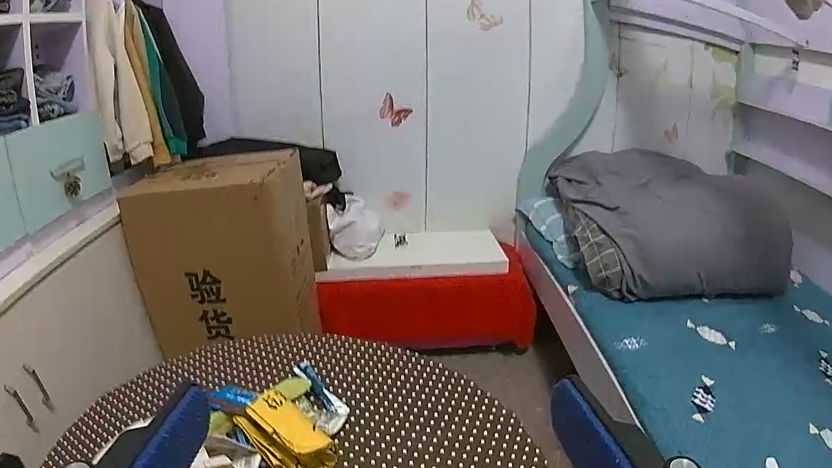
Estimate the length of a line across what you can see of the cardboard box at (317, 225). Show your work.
Actual span ≈ 24.9 cm
Opposite edges: (314, 198), (324, 270)
Apparent span = √((324 - 314)² + (270 - 198)²) = 73 px
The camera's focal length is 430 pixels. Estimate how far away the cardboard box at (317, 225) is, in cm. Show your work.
Distance from the camera = focal length · actual span / apparent span = 430 · 24.9 / 73 = 146.7 cm
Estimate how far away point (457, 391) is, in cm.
47.3
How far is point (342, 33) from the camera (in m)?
1.412
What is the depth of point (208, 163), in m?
1.162
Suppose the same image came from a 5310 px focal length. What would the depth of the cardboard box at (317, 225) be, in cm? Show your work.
Distance from the camera = focal length · actual span / apparent span = 5310 · 24.9 / 73 = 1811.2 cm
